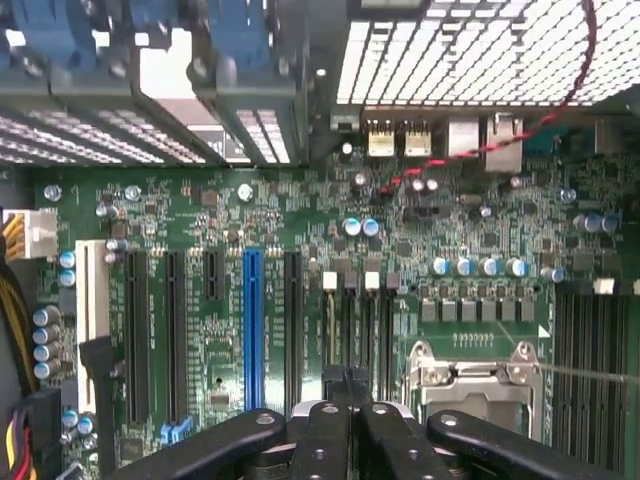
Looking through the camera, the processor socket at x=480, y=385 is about 20.5 centimeters away.
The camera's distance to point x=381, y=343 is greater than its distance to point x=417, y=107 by 3.8 centimeters.
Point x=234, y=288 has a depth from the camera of 20.7 centimeters.
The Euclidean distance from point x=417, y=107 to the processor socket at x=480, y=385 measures 14.4 centimeters.
